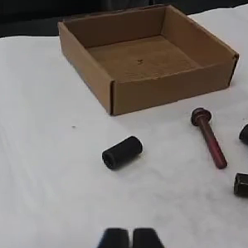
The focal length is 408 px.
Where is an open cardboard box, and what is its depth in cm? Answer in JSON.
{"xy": [145, 54], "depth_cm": 52.0}
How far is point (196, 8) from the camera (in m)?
0.66
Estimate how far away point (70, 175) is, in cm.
34.6
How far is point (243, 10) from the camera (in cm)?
65.0
